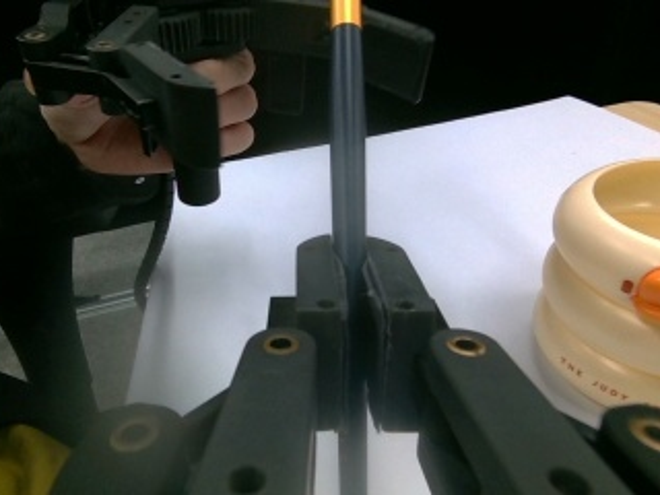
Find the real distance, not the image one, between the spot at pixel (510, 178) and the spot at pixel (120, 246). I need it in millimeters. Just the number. 1550
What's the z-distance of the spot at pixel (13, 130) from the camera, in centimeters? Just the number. 26.7
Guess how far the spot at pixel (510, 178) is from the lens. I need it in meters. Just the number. 0.424
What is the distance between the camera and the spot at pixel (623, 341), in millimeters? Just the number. 199
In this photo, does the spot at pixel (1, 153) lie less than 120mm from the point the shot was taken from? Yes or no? No.
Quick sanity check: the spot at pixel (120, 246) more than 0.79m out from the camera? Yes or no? Yes.
